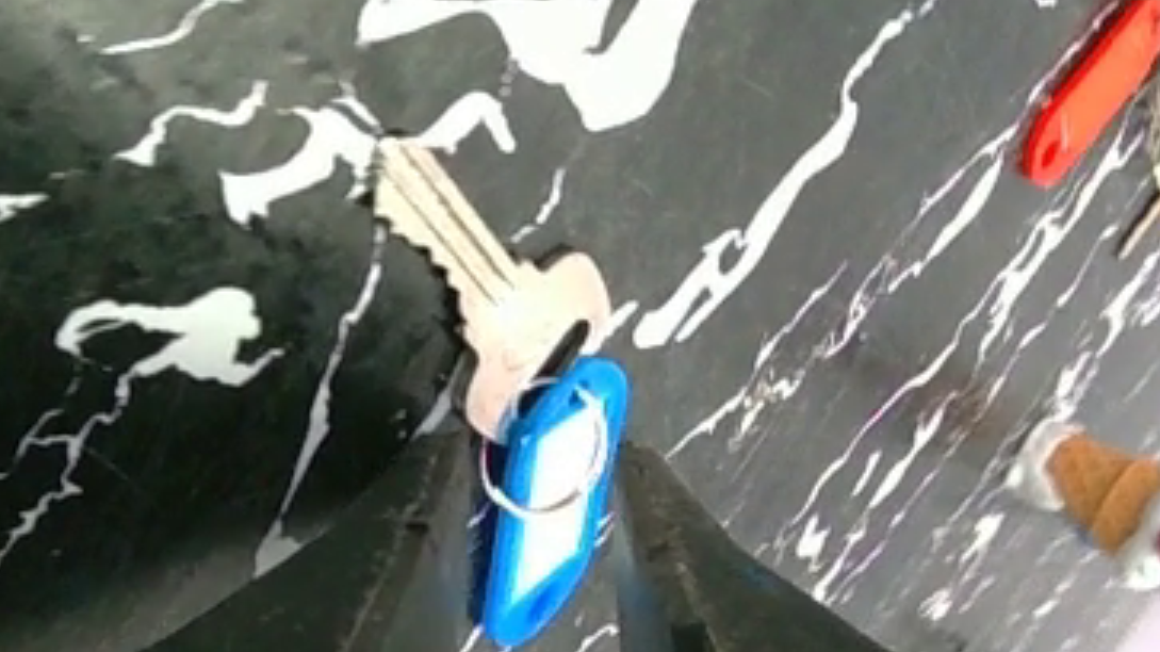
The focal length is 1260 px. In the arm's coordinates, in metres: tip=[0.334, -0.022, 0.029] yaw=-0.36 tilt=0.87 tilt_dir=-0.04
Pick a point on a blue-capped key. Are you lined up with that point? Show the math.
Blue-capped key: at (557, 452)
Going straight down, the gripper lands at: (508, 452)
Offset right in the picture: about 0.007 m
Offset up in the picture: about -0.005 m
Picture right, in the arm's axes = (cos(yaw), sin(yaw)) = (cos(-0.36), sin(-0.36)) = (0.936, -0.352)
Picture up, in the arm's axes = (-sin(yaw), cos(yaw)) = (0.352, 0.936)
Move = offset right * picture right + offset up * picture up = 0.007 * (0.936, -0.352) + (-0.005) * (0.352, 0.936) = (0.005, -0.007) m
New position = tip + move = (0.334, -0.022) + (0.005, -0.007) = (0.339, -0.029) m
Length of the move = sqrt(0.005^2 + (-0.007)^2) = 0.009 m
Lined up (within 0.02 m)? 0.009 < 0.02, so yes
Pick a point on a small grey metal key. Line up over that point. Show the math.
Small grey metal key: at (522, 308)
Going straight down, the gripper lands at: (508, 452)
Offset right in the picture: about 0.005 m
Offset up in the picture: about 0.017 m
Picture right, in the arm's axes = (cos(yaw), sin(yaw)) = (cos(-0.36), sin(-0.36)) = (0.936, -0.352)
Picture up, in the arm's axes = (-sin(yaw), cos(yaw)) = (0.352, 0.936)
Move = offset right * picture right + offset up * picture up = 0.005 * (0.936, -0.352) + 0.017 * (0.352, 0.936) = (0.011, 0.014) m
New position = tip + move = (0.334, -0.022) + (0.011, 0.014) = (0.345, -0.008) m
Length of the move = sqrt(0.011^2 + 0.014^2) = 0.018 m
Lined up before moving (within 0.02 m)? 0.018 < 0.02, so yes
